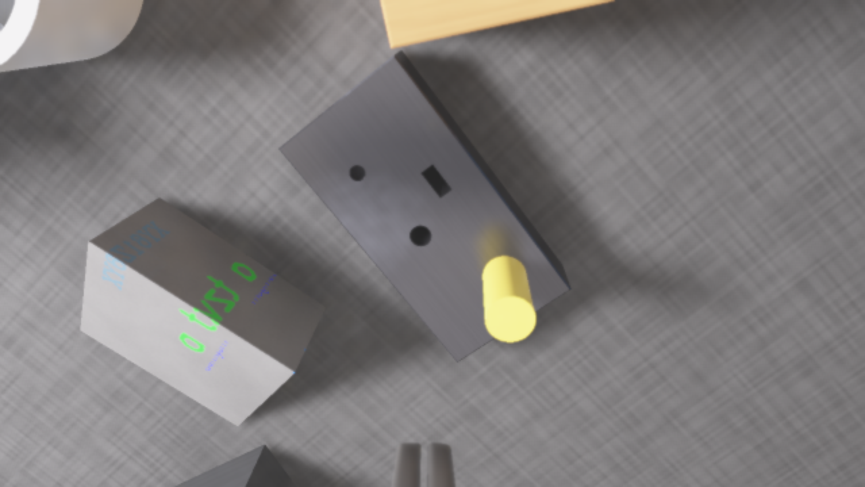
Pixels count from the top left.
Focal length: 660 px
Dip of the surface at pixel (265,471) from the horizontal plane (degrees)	90
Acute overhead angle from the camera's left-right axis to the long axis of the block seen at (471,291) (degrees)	52
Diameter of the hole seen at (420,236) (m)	0.007
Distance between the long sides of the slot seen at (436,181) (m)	0.004
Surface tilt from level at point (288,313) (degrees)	90
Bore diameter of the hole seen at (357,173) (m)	0.005
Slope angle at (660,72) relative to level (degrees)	0
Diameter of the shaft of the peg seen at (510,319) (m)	0.013
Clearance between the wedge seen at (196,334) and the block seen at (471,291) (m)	0.030
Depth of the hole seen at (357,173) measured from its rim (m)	0.004
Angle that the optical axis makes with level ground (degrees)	70
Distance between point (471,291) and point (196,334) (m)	0.081
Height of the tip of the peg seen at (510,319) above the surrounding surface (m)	0.028
